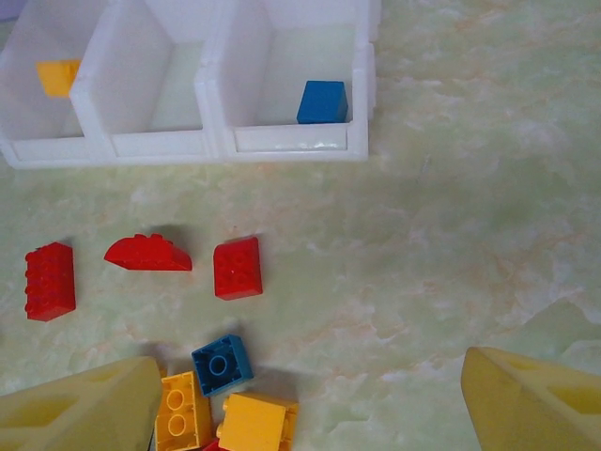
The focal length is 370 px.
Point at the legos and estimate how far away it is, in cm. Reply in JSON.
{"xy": [236, 269], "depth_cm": 27.8}
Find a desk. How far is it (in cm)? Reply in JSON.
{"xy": [451, 234], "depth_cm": 26.8}
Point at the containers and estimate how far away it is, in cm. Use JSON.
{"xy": [292, 144], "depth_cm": 28.5}
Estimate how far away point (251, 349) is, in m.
0.273
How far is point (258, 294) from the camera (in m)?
0.287
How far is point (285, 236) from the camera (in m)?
0.300
